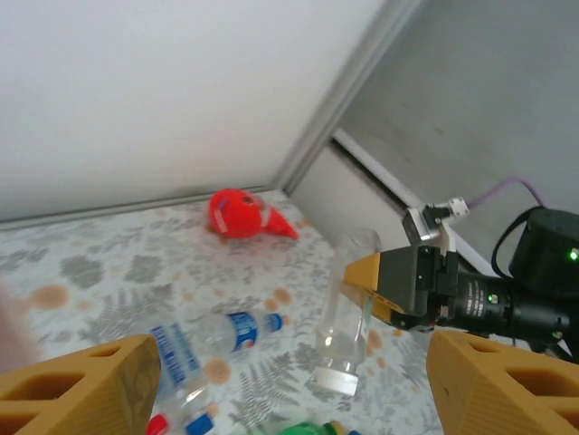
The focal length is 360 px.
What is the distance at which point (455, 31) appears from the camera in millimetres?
771

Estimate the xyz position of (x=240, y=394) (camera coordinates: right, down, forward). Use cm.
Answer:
(-6.6, 25.7, 51.5)

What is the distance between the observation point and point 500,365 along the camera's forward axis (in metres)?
0.070

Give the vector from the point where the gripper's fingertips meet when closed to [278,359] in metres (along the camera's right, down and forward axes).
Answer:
(-0.014, 0.201, 0.499)

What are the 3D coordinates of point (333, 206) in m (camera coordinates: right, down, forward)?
(0.140, -0.034, 1.052)

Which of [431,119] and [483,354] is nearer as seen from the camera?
[483,354]

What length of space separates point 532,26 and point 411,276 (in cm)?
67.8

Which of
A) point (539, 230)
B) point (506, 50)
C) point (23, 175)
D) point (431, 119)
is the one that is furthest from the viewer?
point (431, 119)

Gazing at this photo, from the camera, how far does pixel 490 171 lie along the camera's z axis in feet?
2.539

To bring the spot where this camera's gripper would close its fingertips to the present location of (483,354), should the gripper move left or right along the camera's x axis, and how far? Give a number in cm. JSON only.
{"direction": "right", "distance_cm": 4.0}

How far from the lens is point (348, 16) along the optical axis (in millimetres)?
757

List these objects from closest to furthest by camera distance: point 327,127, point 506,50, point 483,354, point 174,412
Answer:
point 483,354 < point 174,412 < point 506,50 < point 327,127

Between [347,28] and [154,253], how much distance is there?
625 millimetres

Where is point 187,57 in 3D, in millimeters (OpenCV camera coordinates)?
(-157, -256, 568)

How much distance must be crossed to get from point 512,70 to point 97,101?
77.9 cm

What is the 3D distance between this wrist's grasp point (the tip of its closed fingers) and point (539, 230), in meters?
0.297

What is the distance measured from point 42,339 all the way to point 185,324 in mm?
186

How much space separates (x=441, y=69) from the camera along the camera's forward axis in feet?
2.626

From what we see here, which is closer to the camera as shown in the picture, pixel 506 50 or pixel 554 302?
pixel 554 302

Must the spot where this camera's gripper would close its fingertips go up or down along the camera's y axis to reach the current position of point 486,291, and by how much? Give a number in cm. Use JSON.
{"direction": "down", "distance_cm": 3.3}

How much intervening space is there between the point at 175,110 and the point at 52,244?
0.294m

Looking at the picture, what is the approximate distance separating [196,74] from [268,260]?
38.6 cm

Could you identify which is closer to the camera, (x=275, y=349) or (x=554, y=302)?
(x=554, y=302)

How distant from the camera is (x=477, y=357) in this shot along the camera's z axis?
0.074m

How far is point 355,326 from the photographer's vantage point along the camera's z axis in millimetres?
328

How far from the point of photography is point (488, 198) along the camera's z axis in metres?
0.785

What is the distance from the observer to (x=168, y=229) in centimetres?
67.7
